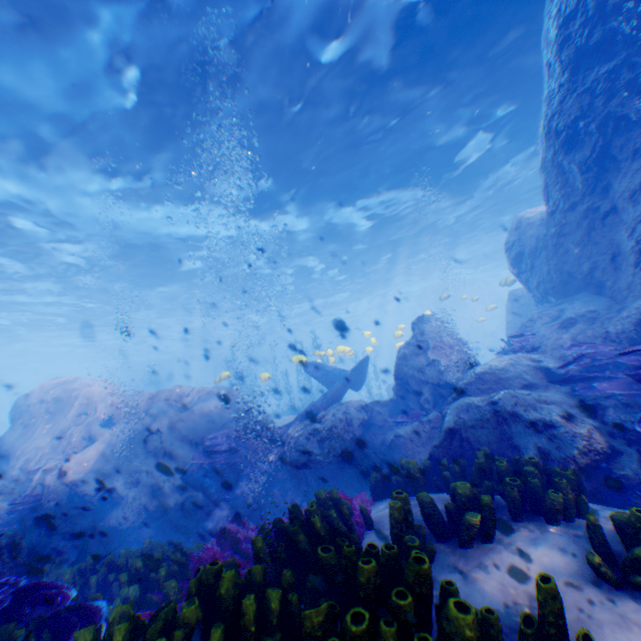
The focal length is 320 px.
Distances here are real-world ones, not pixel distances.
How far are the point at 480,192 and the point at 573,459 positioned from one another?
18491 mm

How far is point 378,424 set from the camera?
11.5 metres

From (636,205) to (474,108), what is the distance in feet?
26.1

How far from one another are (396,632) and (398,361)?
978 centimetres

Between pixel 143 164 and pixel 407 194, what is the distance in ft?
42.9

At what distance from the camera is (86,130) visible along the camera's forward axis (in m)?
10.5

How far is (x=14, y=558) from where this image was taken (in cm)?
446

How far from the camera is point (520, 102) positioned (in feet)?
41.1

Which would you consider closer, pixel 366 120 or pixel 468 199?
pixel 366 120

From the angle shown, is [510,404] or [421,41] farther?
[421,41]

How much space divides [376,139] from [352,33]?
15.1ft

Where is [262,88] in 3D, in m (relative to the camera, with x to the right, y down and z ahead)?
(-1.81, -7.29, 10.07)

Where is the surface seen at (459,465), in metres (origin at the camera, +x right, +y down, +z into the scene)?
(2.19, 2.28, 5.05)

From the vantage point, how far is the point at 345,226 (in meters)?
20.8

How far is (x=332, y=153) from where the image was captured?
13.6 m

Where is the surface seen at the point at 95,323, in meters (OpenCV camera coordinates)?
(-23.31, 0.26, 33.22)

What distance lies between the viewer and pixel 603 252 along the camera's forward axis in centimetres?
852

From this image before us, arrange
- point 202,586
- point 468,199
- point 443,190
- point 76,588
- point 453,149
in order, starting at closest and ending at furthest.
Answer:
point 202,586 < point 76,588 < point 453,149 < point 443,190 < point 468,199

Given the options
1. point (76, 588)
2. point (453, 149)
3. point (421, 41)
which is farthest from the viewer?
point (453, 149)

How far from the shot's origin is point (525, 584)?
9.40 feet

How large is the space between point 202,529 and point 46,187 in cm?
1401

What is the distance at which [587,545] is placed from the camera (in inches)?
123

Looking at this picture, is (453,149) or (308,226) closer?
(453,149)
